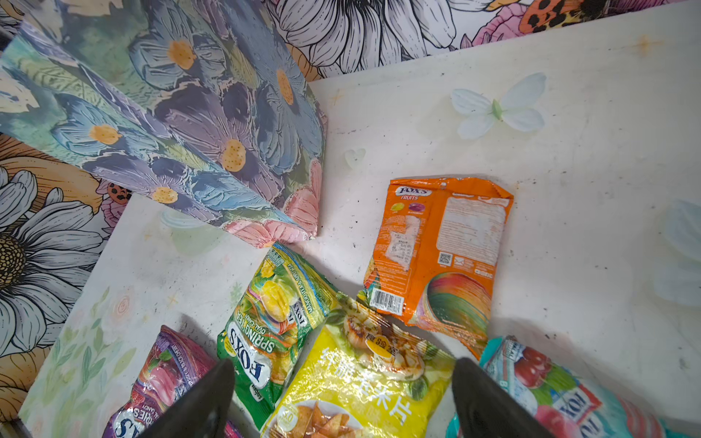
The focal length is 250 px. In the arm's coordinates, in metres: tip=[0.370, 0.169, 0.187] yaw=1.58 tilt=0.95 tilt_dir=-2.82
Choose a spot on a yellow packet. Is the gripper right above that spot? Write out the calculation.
Yellow packet: pixel (371, 382)
Spot straight below the gripper: (413, 357)
Gap right in the image: about -0.038 m
Gap up in the image: about -0.020 m
Image right, in the arm's axes = (cos(yaw), sin(yaw)) = (cos(1.58), sin(1.58)) = (-0.009, 1.000)
Image up, in the arm's axes = (-sin(yaw), cos(yaw)) = (-1.000, -0.009)
Move = gap right * image right + gap up * image up = -0.038 * (-0.009, 1.000) + (-0.020) * (-1.000, -0.009) = (0.020, -0.038) m
Goal = tip + move = (0.370, 0.169) + (0.020, -0.038) = (0.390, 0.131) m
Length of the move = sqrt(0.020^2 + (-0.038)^2) = 0.043 m
Lined up (within 0.02 m)? 0.043 >= 0.02, so no
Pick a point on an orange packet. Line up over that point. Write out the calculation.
Orange packet: pixel (432, 269)
Spot straight below the gripper: (413, 357)
Gap right in the image: about 0.027 m
Gap up in the image: about 0.071 m
Image right, in the arm's axes = (cos(yaw), sin(yaw)) = (cos(1.58), sin(1.58)) = (-0.009, 1.000)
Image up, in the arm's axes = (-sin(yaw), cos(yaw)) = (-1.000, -0.009)
Move = gap right * image right + gap up * image up = 0.027 * (-0.009, 1.000) + 0.071 * (-1.000, -0.009) = (-0.071, 0.026) m
Goal = tip + move = (0.370, 0.169) + (-0.071, 0.026) = (0.299, 0.195) m
Length of the move = sqrt((-0.071)^2 + 0.026^2) = 0.076 m
Lined up to begin with (within 0.02 m)? 0.076 >= 0.02, so no
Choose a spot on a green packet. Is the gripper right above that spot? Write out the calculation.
Green packet: pixel (286, 304)
Spot straight below the gripper: (413, 357)
Gap right in the image: about -0.138 m
Gap up in the image: about 0.049 m
Image right, in the arm's axes = (cos(yaw), sin(yaw)) = (cos(1.58), sin(1.58)) = (-0.009, 1.000)
Image up, in the arm's axes = (-sin(yaw), cos(yaw)) = (-1.000, -0.009)
Move = gap right * image right + gap up * image up = -0.138 * (-0.009, 1.000) + 0.049 * (-1.000, -0.009) = (-0.048, -0.138) m
Goal = tip + move = (0.370, 0.169) + (-0.048, -0.138) = (0.322, 0.031) m
Length of the move = sqrt((-0.048)^2 + (-0.138)^2) = 0.146 m
Lined up (within 0.02 m)? 0.146 >= 0.02, so no
